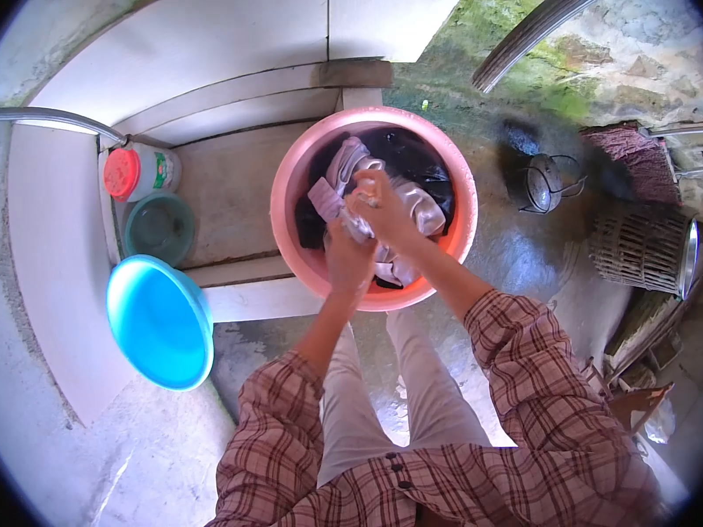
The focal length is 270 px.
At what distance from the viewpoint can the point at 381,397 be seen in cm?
116.5

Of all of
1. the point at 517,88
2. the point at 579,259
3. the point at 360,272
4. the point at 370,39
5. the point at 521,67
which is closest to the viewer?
the point at 360,272

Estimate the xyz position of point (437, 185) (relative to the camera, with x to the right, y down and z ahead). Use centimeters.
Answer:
(16.7, -14.9, 49.1)

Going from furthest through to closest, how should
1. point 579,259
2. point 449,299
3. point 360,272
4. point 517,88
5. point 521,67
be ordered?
1. point 579,259
2. point 517,88
3. point 521,67
4. point 360,272
5. point 449,299

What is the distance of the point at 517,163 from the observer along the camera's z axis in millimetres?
1005

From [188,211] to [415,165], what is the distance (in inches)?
27.97

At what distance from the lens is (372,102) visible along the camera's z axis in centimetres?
55.1

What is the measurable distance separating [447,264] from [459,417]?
1.244 feet

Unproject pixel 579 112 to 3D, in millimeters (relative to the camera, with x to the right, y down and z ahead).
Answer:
(908, -586, 653)

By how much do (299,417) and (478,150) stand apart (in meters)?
1.14

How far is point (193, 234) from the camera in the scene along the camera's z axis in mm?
793

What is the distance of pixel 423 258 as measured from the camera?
0.35 m

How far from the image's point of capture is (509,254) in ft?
3.48

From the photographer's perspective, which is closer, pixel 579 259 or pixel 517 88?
pixel 517 88

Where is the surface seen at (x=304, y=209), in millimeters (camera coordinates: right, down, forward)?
(-94, -107, 528)

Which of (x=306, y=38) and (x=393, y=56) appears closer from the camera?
(x=306, y=38)

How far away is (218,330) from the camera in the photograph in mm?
1072

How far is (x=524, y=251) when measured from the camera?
3.578 ft

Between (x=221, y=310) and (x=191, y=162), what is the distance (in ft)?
1.65

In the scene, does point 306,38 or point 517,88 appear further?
point 517,88

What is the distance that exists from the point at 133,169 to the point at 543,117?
4.772 ft

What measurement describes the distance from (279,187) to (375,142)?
0.20m

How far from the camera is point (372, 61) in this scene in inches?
20.68
